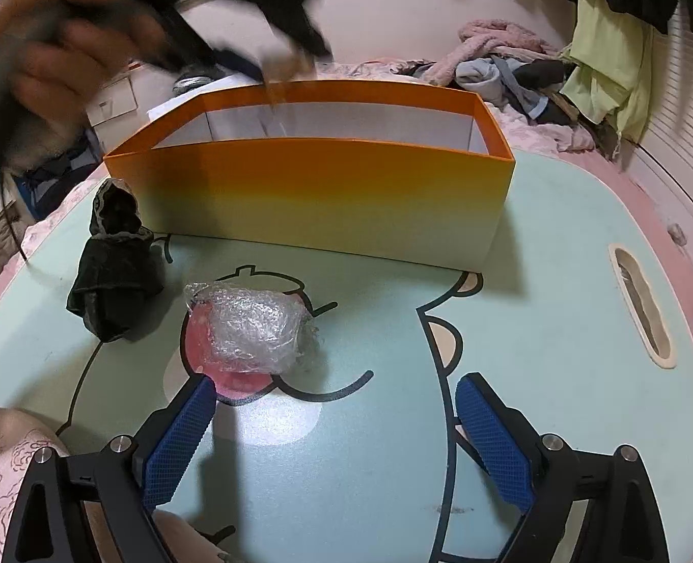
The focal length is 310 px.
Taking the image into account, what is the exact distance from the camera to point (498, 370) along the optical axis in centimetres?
11.9

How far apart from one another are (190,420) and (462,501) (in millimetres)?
96

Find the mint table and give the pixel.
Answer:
[565, 306]

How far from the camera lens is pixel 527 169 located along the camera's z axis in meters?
0.238

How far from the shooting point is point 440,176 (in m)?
0.121

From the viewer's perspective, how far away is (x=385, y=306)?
0.145 meters

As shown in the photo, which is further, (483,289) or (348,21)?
(348,21)

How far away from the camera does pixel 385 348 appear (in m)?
0.130

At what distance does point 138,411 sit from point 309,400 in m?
0.080

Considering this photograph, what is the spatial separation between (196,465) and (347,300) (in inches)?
3.91

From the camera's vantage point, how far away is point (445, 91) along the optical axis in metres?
0.191

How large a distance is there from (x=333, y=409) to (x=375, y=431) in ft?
0.059

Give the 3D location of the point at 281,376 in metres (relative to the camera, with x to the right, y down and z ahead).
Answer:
(-0.026, 0.039, 0.123)

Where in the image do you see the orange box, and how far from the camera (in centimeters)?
(315, 189), 14.1 centimeters

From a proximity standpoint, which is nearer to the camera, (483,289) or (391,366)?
(391,366)

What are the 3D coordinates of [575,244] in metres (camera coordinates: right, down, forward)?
(0.155, -0.026, 0.170)

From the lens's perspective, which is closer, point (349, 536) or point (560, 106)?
point (349, 536)

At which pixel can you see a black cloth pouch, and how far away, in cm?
(114, 266), 12.3 cm

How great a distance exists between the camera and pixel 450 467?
0.094 meters

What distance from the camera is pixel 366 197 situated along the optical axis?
0.453 ft

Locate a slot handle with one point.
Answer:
(641, 306)
